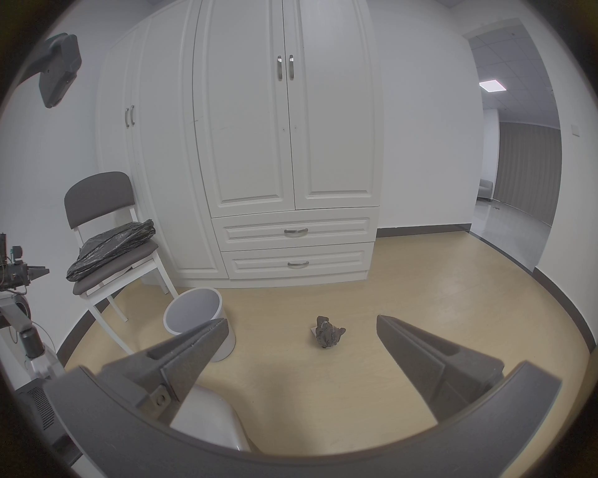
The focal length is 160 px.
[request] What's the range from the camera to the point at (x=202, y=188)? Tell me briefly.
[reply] Roughly 642 millimetres.
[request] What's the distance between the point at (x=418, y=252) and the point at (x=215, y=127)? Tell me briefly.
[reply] ~1545 millimetres
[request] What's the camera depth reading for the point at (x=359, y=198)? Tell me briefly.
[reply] 686 millimetres.
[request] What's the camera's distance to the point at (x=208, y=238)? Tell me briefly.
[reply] About 751 millimetres from the camera.
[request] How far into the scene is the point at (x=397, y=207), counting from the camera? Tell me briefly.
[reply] It's 1273 millimetres away.
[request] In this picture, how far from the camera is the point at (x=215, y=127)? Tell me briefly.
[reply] About 531 millimetres.
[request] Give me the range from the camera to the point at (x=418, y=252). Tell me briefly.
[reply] That's 1120 millimetres.
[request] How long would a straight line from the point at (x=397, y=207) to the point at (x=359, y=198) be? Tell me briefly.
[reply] Straight line: 843 millimetres.
